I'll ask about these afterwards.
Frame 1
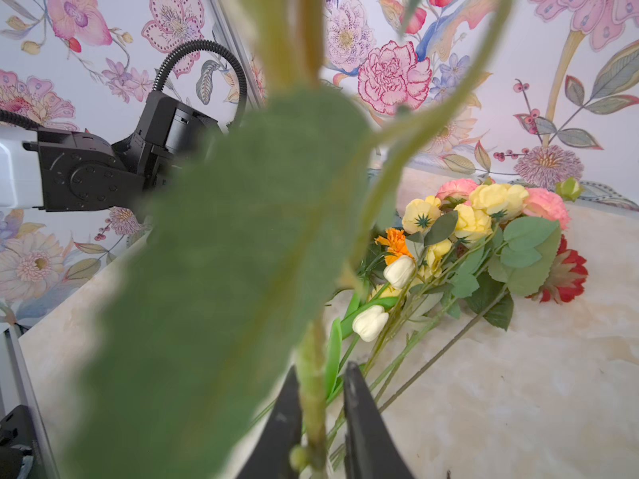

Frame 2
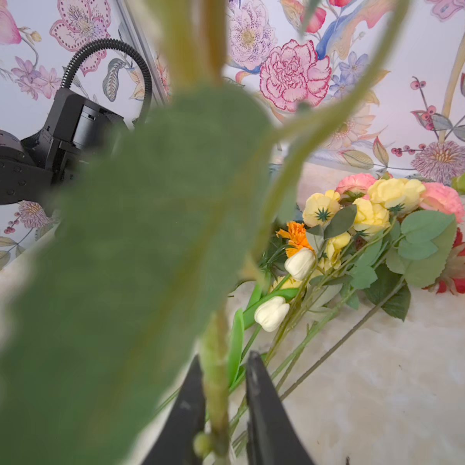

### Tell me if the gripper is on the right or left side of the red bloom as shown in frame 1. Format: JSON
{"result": "left"}

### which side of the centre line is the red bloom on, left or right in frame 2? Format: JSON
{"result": "right"}

